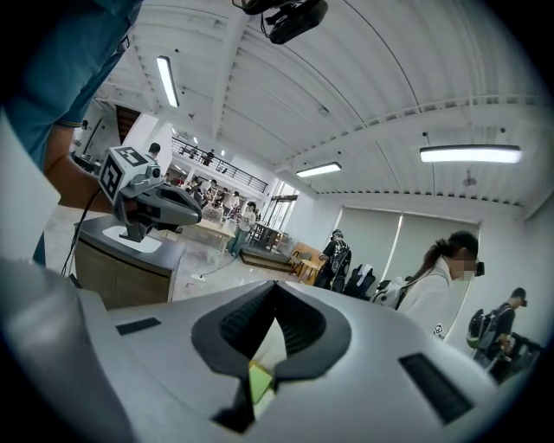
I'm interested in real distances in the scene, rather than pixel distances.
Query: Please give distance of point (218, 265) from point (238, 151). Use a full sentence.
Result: The vector from point (218, 265) to point (238, 151) has a length of 269.9 centimeters.
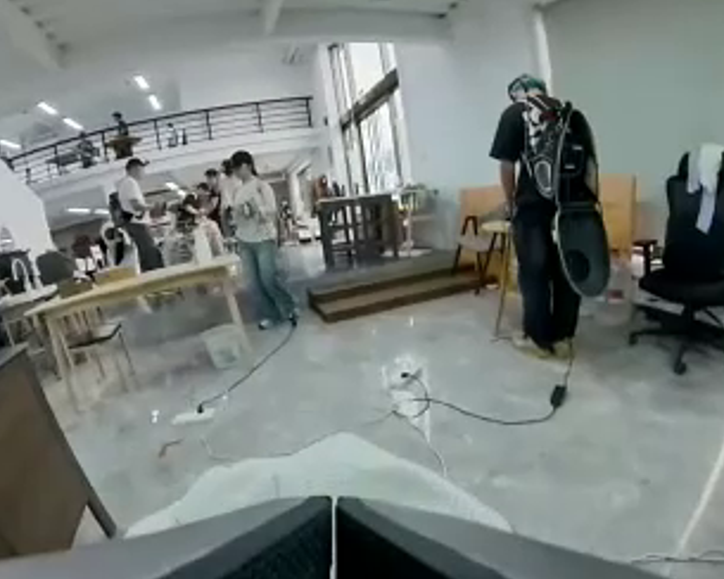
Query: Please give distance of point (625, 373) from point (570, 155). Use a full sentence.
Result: The vector from point (625, 373) to point (570, 155) has a length of 108.0 centimeters.
